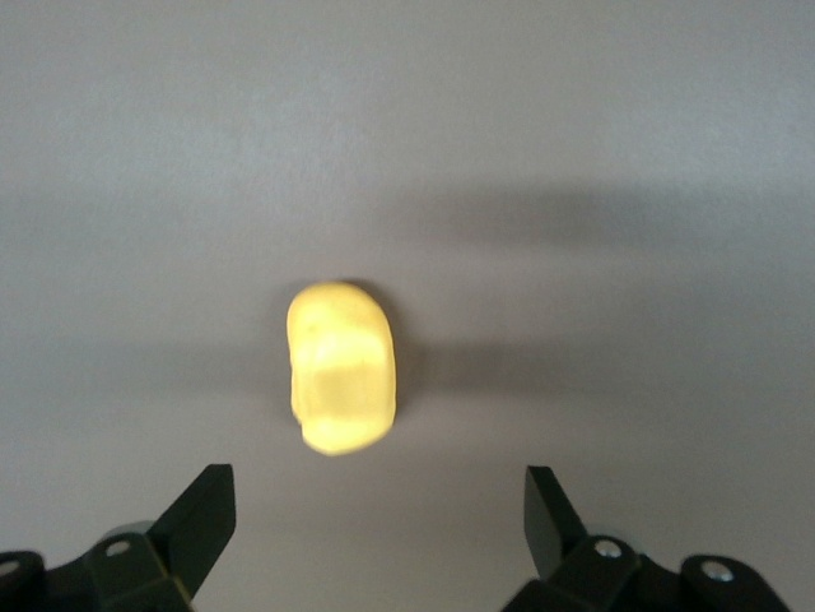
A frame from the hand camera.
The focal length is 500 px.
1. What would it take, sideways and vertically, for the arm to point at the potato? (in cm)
Left by 2.4 cm, up by 2.8 cm
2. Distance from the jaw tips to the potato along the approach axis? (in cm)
8.1 cm
